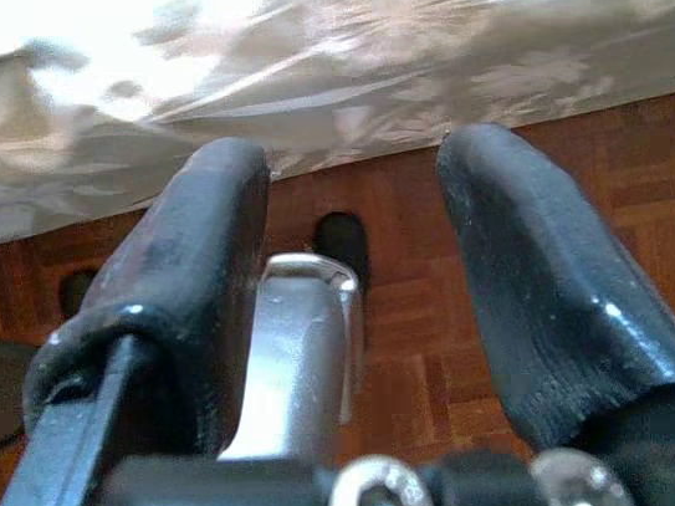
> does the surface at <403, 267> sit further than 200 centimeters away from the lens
No
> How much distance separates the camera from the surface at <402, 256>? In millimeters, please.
672 millimeters
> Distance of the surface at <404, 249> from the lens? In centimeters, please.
66.9 centimeters
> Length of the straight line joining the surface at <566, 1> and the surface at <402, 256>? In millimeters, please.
458 millimeters
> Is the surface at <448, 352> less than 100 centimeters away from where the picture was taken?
Yes
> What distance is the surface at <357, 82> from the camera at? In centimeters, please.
26.5 centimeters
